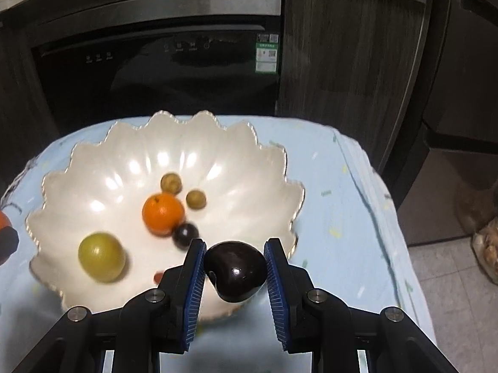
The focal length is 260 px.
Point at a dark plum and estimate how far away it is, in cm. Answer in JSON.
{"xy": [235, 271], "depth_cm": 10.1}
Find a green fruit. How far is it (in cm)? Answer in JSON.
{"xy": [101, 256], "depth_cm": 20.7}
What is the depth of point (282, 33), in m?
0.45
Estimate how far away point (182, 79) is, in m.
0.52
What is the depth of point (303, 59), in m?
0.48
